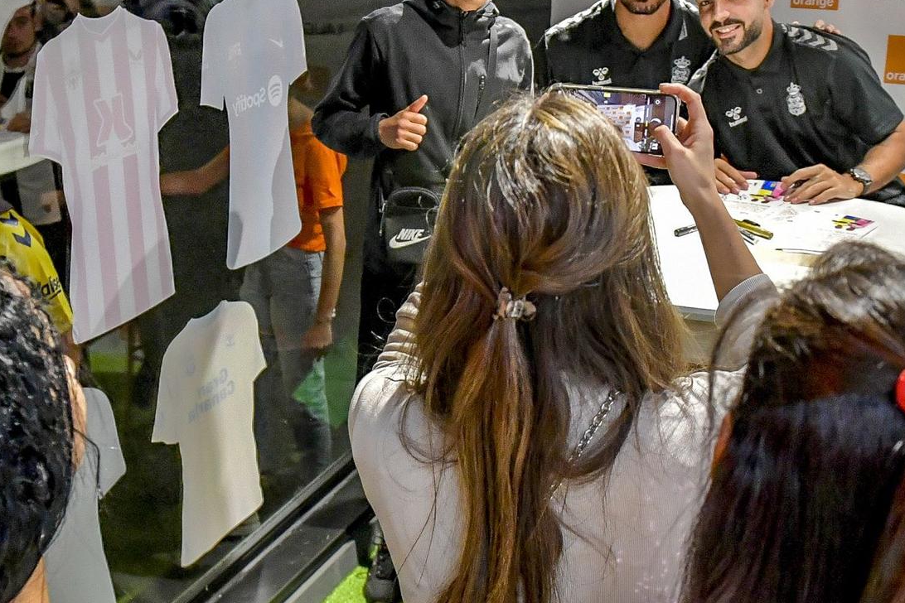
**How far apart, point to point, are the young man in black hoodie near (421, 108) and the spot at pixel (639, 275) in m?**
1.70 m

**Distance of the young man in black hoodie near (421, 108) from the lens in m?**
4.00 m

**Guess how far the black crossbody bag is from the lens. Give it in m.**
4.05 m

